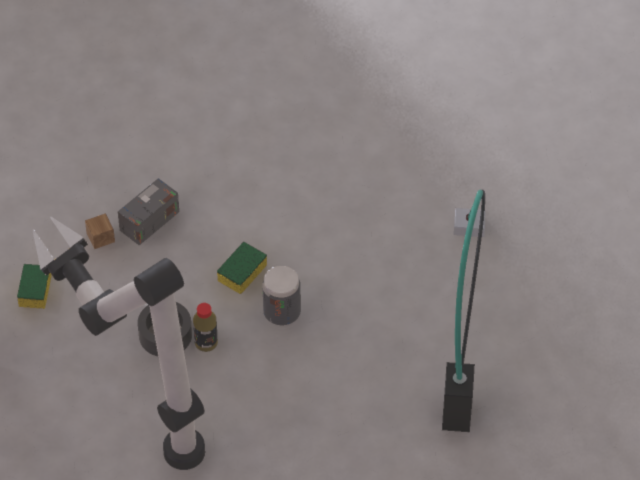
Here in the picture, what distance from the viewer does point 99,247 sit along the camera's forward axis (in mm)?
5272

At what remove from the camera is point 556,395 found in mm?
5051

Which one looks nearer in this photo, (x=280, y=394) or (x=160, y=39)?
(x=280, y=394)

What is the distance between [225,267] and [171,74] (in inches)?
22.63

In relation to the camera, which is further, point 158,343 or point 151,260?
point 151,260

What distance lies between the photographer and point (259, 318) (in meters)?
5.165

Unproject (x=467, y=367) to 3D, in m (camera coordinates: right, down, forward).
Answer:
(0.290, 0.251, 4.936)

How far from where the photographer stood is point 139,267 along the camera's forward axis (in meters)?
5.243

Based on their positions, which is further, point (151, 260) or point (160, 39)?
point (160, 39)

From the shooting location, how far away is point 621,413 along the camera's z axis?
5.025m

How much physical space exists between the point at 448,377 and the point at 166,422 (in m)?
0.561

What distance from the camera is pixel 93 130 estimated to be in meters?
5.465

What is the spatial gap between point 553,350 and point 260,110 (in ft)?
2.886

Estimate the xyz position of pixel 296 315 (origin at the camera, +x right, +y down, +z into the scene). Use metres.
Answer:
(-0.048, 0.155, 5.144)

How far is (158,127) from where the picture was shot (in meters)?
5.470

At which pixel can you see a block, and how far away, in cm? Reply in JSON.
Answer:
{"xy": [100, 231], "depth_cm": 524.1}

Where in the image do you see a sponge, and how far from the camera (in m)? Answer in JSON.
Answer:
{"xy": [33, 287], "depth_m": 5.166}

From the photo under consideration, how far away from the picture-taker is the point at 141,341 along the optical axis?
5.109 m

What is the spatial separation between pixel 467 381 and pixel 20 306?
95.5cm
